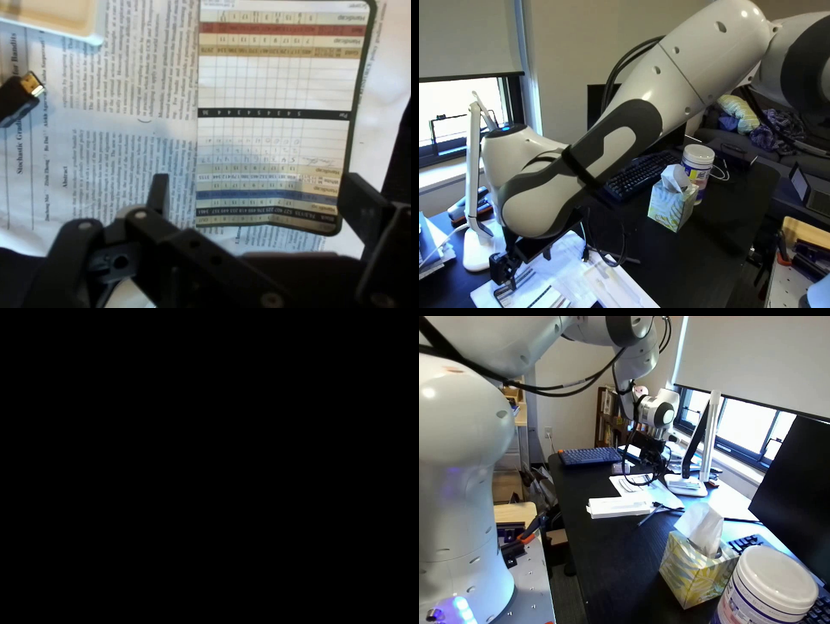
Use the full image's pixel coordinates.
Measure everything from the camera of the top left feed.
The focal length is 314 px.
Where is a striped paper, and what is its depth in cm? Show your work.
Location: (272, 81)
Endpoints: (198, 115), (355, 118)
Size in the image = sqrt((355 - 198)**2 + (118 - 115)**2) = 157 px
Actual size ~ 10.6 cm
Depth = focal length * actual size / size in the image = 314 * 10.6 / 157 = 21.2 cm
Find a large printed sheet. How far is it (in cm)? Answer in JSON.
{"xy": [127, 141], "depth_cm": 21.1}
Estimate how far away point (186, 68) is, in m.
0.199
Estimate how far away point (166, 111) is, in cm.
20.6
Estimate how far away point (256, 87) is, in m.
0.203
